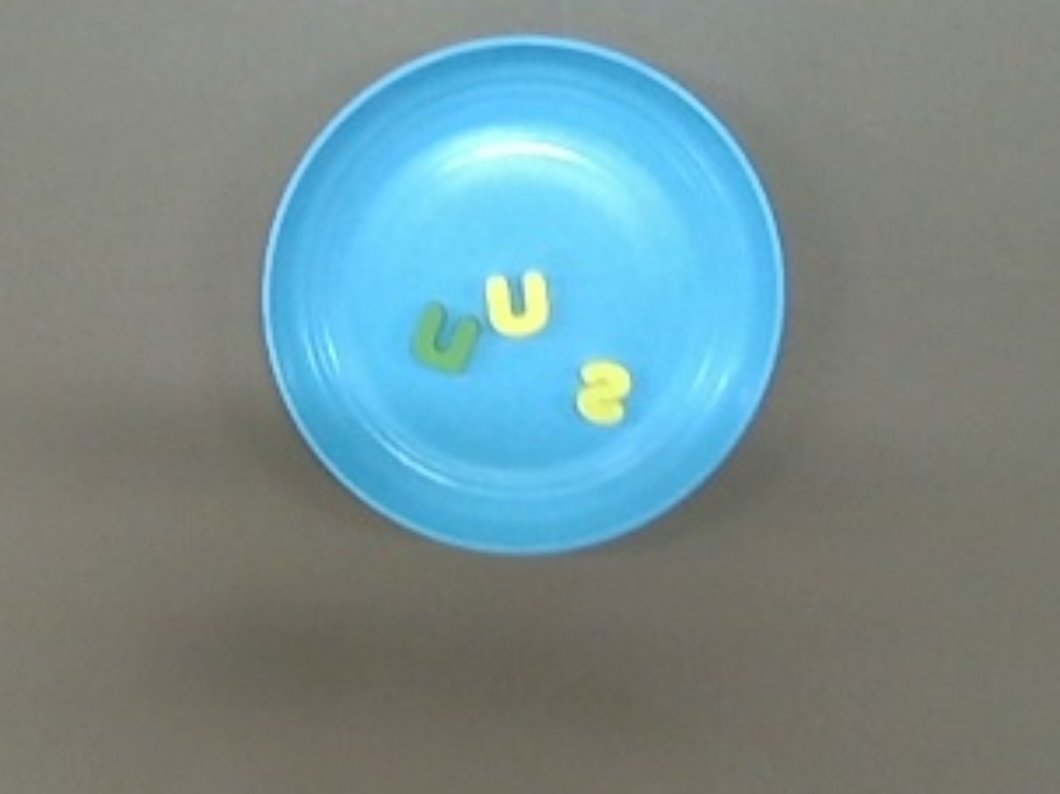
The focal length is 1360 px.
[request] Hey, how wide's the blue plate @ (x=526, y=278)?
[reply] 19.6cm.
